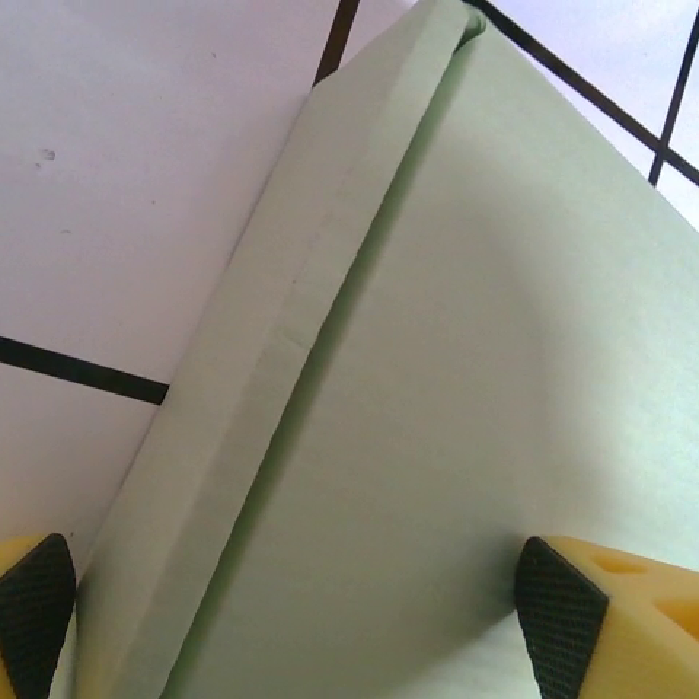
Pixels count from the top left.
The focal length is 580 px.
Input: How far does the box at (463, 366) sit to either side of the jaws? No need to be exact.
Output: right: 0.02 meters
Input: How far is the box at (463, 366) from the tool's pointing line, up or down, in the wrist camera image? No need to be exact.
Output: up: 0.04 meters
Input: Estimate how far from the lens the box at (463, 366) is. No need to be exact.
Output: 0.08 meters
